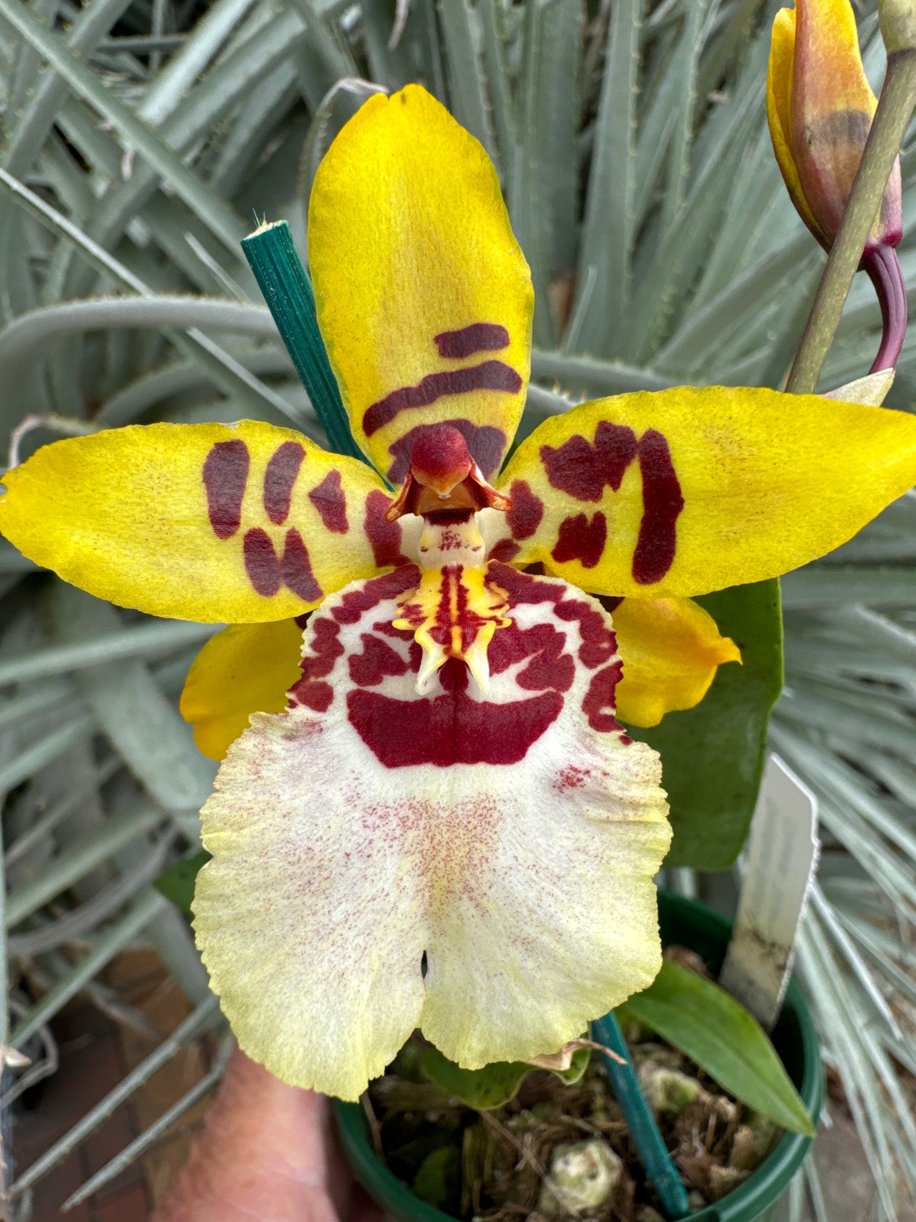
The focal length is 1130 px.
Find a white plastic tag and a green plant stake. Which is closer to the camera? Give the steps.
White plastic tag: pixel (771, 891), depth ≈ 22.6 cm
Green plant stake: pixel (298, 326), depth ≈ 17.3 cm
Depths: 17.3 < 22.6
Answer: green plant stake
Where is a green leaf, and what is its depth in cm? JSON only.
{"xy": [723, 732], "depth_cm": 21.1}
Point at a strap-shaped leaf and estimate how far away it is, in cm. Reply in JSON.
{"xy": [722, 1042], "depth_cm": 22.6}
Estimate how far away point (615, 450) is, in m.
0.164
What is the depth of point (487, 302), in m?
0.168
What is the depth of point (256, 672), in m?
0.186
